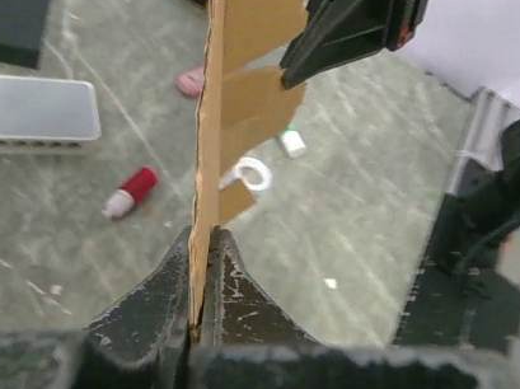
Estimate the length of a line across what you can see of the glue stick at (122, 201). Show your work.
True size ≈ 5.7 cm
Edge pixels: (106, 217), (153, 172)
Size in pixels = √((153 - 106)² + (217 - 172)²) = 65 px
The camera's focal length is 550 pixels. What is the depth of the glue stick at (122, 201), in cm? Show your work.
Depth = focal length × true size / size in pixels = 550 × 5.7 / 65 = 48.2 cm
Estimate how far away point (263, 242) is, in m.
0.51
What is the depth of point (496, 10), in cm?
76.4
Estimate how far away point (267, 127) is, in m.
0.39
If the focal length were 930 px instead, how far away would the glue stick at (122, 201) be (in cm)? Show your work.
Depth = focal length × true size / size in pixels = 930 × 5.7 / 65 = 81.6 cm
